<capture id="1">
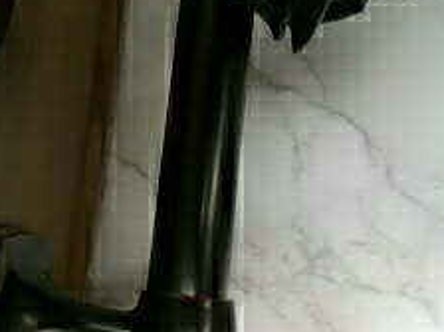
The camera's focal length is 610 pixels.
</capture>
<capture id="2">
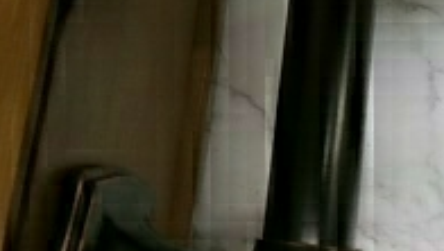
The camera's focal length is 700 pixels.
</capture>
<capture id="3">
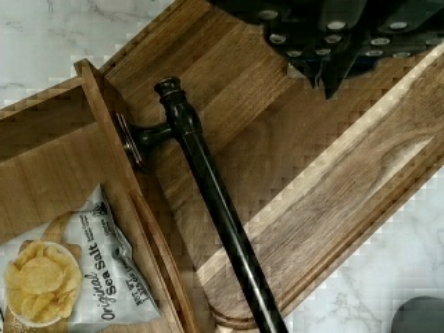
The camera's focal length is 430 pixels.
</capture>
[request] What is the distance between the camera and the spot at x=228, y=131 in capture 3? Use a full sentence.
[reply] The depth at the spot at x=228, y=131 in capture 3 is 44.6 cm.
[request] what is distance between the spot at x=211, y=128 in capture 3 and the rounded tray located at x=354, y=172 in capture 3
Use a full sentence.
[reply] The vector from the spot at x=211, y=128 in capture 3 to the rounded tray located at x=354, y=172 in capture 3 has a length of 15.3 cm.
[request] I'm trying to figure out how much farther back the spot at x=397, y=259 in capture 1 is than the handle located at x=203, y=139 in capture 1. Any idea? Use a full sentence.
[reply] Along the viewing axis, the spot at x=397, y=259 in capture 1 lies beyond the handle located at x=203, y=139 in capture 1 by 10.0 cm.
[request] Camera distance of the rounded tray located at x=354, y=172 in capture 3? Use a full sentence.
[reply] From where the picture was taken, the rounded tray located at x=354, y=172 in capture 3 is about 42.9 cm away.
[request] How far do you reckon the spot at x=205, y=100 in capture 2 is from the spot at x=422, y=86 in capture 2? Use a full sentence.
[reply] The vector from the spot at x=205, y=100 in capture 2 to the spot at x=422, y=86 in capture 2 has a length of 7.4 cm.
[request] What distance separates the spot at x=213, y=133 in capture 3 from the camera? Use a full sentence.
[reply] The camera sees the spot at x=213, y=133 in capture 3 at a depth of 44.7 cm.
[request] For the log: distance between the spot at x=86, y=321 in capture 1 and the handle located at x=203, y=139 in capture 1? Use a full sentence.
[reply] Measured in 3D, the distance from the spot at x=86, y=321 in capture 1 to the handle located at x=203, y=139 in capture 1 is 4.6 cm.
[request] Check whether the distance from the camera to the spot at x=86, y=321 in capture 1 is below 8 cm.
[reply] no
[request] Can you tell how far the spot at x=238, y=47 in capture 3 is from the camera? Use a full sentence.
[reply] The spot at x=238, y=47 in capture 3 is at a depth of 45.6 cm.
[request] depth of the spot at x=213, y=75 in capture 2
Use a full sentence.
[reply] The z-distance from the camera to the spot at x=213, y=75 in capture 2 is 24.7 cm.
